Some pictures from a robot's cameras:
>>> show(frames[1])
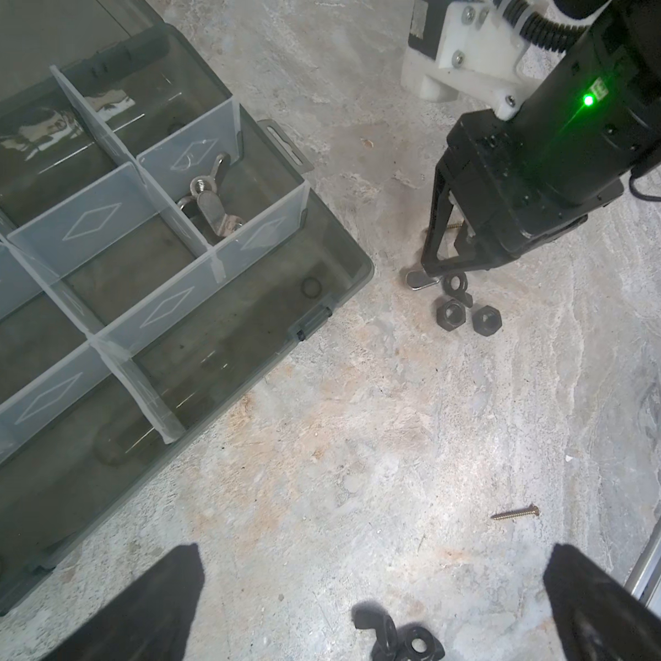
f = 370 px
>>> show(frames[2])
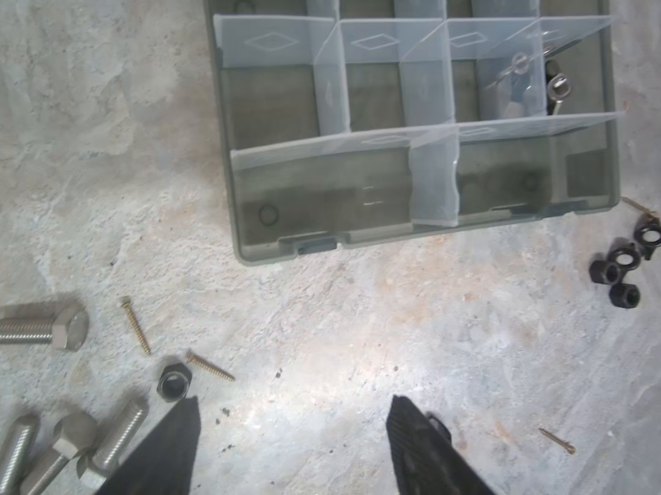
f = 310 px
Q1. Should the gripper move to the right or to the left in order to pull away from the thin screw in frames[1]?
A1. left

